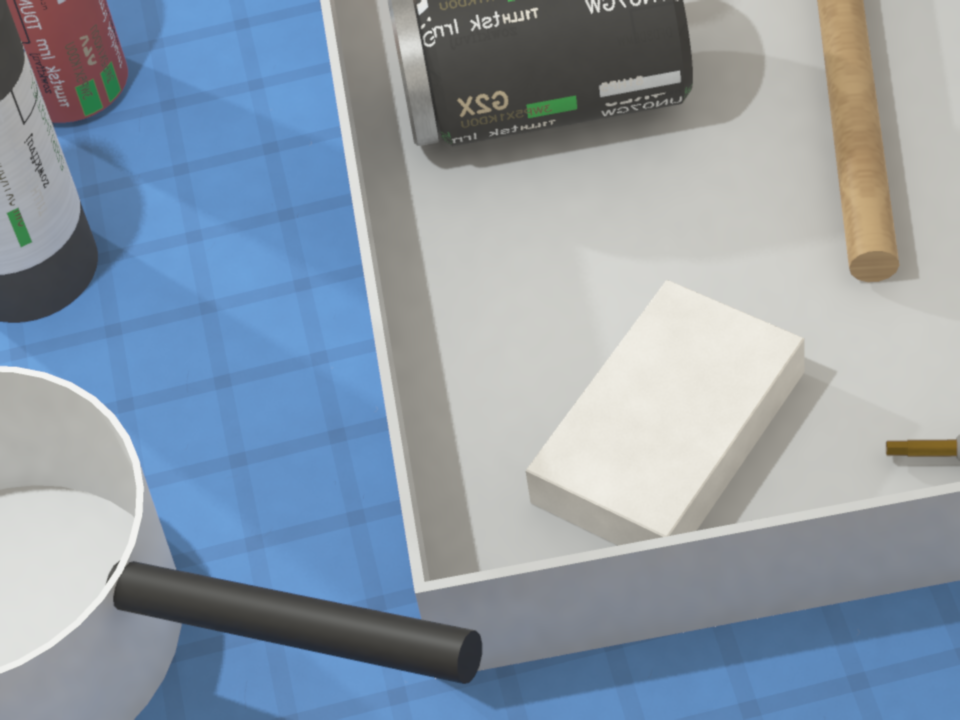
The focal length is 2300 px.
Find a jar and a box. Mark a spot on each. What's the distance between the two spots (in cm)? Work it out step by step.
Jar: at (536, 63), depth ≈ 117.7 cm
Box: at (666, 419), depth ≈ 108.3 cm
Difference in the image plane ≈ 19.0 cm
Depth difference = 117.7 - 108.3 = 9.4 cm
Total distance = √(difference in the image plane² + depth difference²) = √(19.0² + 9.4²) = 21.2 cm
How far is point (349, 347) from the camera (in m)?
1.17
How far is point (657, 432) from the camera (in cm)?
107.9
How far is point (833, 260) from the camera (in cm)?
116.7
